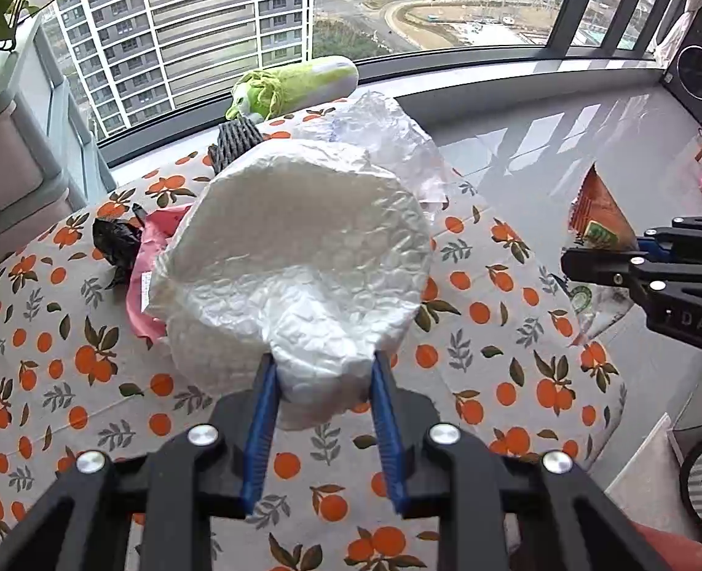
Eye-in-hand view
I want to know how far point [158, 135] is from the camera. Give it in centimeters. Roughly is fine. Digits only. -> 99
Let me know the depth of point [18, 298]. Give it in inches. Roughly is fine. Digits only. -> 11
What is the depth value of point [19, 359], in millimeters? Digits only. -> 261
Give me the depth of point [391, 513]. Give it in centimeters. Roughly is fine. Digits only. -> 25
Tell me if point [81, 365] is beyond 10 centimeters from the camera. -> yes
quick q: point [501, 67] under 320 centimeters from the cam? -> yes
